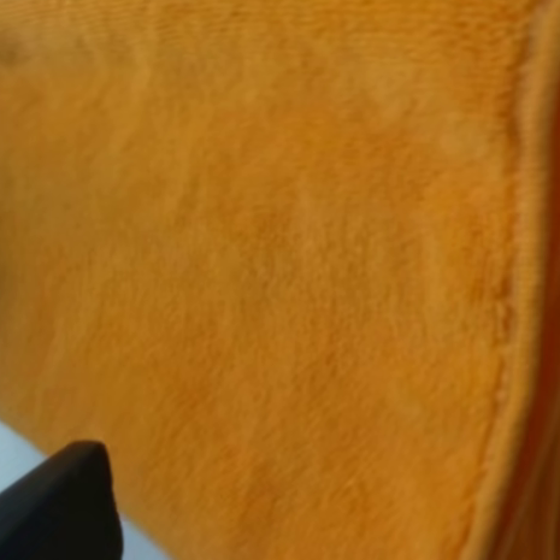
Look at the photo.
Quick sanity check: is the towel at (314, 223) closer than 0.03 meters to the end effector tips?
A) No
B) Yes
-> A
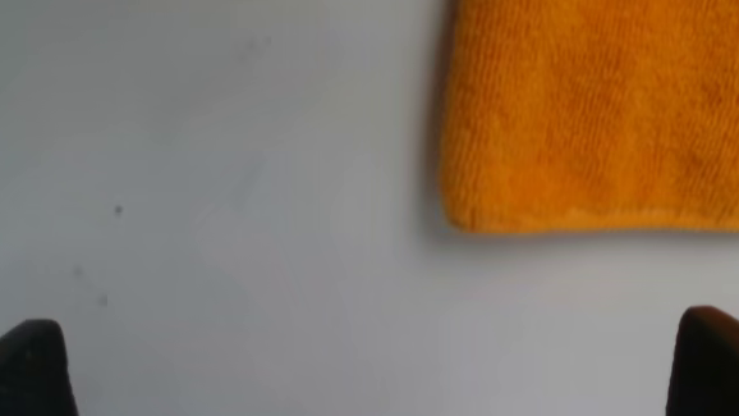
Quick sanity check: is the towel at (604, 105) closer than 0.06 meters to the end effector tips?
A) Yes
B) No
-> B
